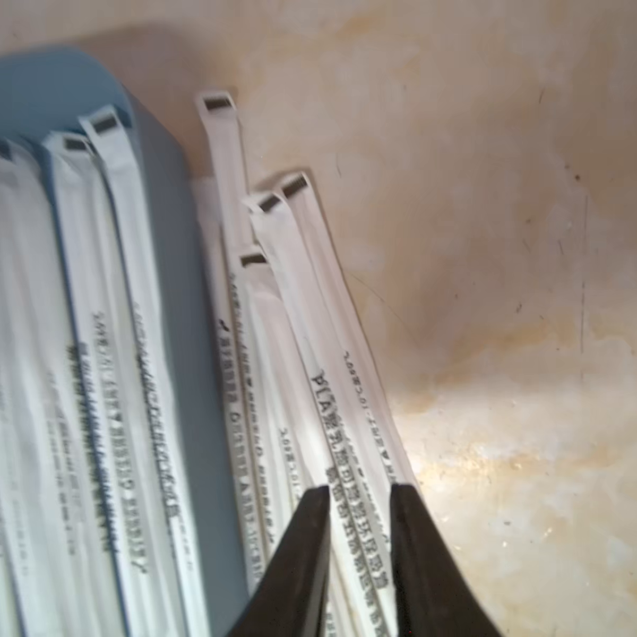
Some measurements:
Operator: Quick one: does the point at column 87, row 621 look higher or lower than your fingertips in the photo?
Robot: lower
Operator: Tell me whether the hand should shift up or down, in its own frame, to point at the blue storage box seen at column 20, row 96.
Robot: up
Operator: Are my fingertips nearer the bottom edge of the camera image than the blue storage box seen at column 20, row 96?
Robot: yes
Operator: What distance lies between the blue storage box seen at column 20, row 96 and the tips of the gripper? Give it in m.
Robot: 0.178
